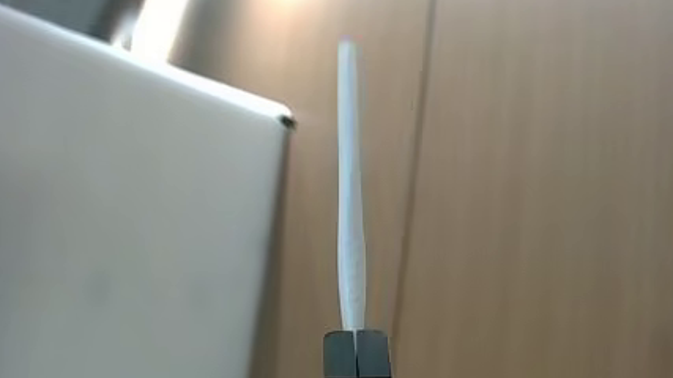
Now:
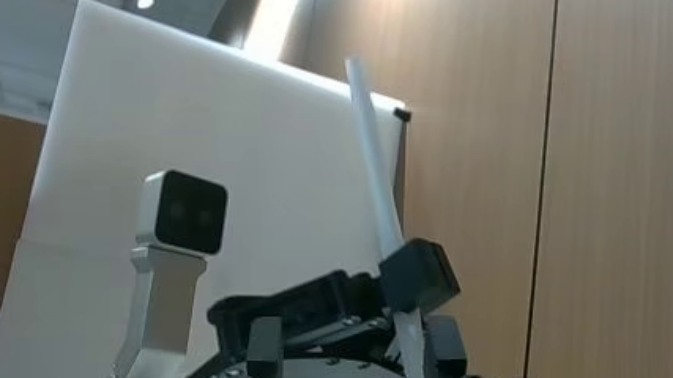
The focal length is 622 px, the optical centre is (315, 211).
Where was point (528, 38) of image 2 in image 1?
[403, 59]
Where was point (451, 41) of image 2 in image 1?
[335, 53]
